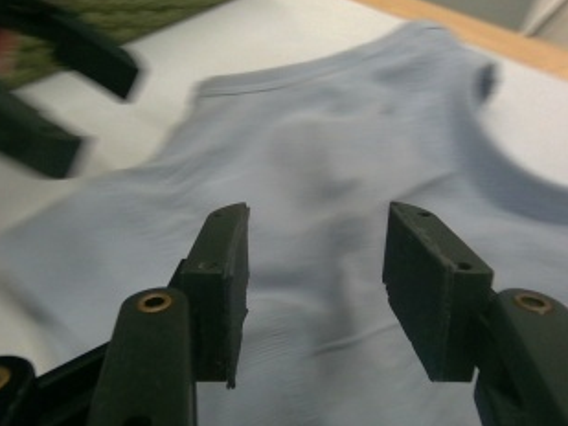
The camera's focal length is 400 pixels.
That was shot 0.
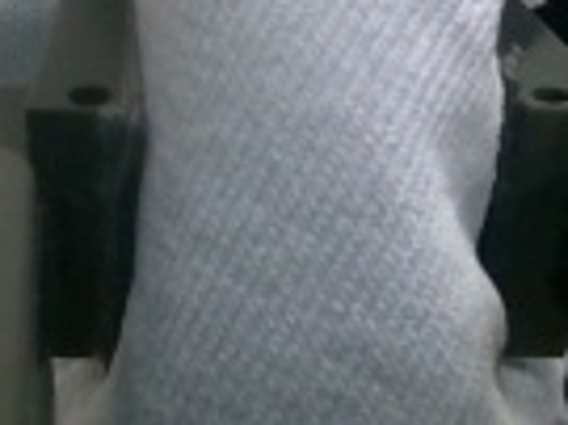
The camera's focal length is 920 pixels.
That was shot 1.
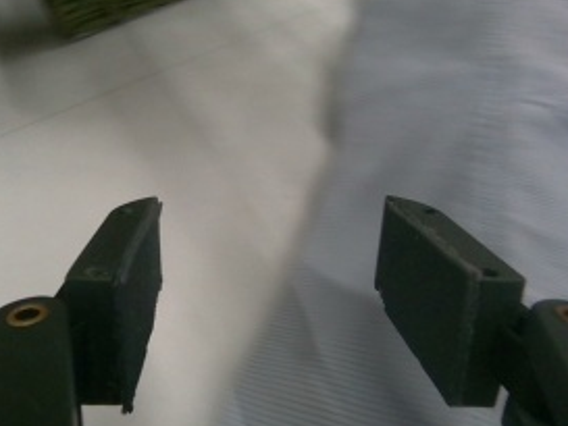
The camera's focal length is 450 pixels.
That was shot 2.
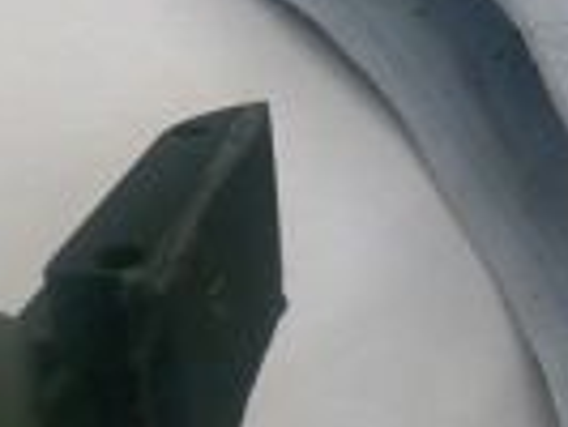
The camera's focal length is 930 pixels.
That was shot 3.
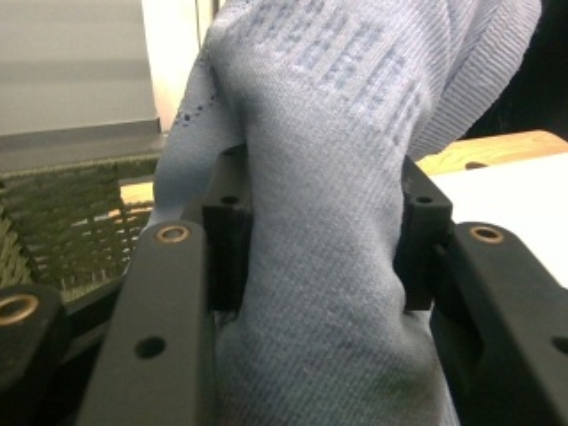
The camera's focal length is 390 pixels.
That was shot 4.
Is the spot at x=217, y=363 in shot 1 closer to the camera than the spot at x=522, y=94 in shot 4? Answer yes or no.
Yes.
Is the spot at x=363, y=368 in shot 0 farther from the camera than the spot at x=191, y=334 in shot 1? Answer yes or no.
Yes.
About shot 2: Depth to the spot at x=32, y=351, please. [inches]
Approx. 2.2in.
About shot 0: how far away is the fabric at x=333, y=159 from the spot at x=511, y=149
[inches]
Approx. 4.7in.
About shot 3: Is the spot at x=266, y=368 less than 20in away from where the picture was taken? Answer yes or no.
Yes.
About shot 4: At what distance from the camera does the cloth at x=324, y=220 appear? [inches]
Approx. 2.9in.
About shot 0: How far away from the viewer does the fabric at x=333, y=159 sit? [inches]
Approx. 9.2in.
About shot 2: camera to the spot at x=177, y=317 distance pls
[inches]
Approx. 6.0in.
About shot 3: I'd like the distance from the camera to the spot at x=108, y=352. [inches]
Approx. 3.2in.
